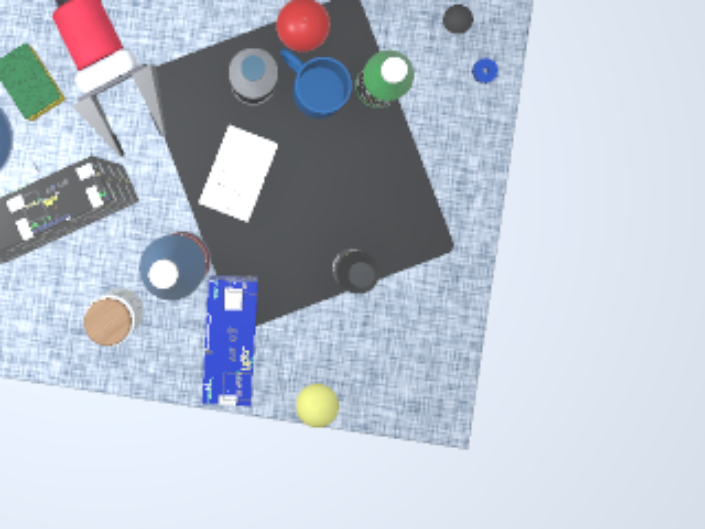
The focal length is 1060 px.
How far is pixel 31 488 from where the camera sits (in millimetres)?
2042

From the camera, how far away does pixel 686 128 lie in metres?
2.121

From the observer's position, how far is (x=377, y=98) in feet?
4.306

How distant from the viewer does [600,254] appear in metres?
2.119

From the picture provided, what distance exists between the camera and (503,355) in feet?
6.929

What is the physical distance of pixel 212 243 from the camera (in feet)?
4.618

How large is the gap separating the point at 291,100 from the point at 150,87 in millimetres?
210

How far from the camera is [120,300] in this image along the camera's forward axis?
4.208 feet

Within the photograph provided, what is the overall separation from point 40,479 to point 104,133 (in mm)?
985

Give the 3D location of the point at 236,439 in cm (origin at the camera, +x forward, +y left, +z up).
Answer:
(207.3, 22.6, -33.8)

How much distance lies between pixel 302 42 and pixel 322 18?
4.0cm

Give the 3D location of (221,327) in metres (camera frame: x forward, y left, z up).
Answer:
(1.319, 0.164, -0.078)

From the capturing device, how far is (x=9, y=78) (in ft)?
4.368

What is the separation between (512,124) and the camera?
1437mm

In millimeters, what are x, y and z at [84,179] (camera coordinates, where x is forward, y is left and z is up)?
(1113, 288, 91)
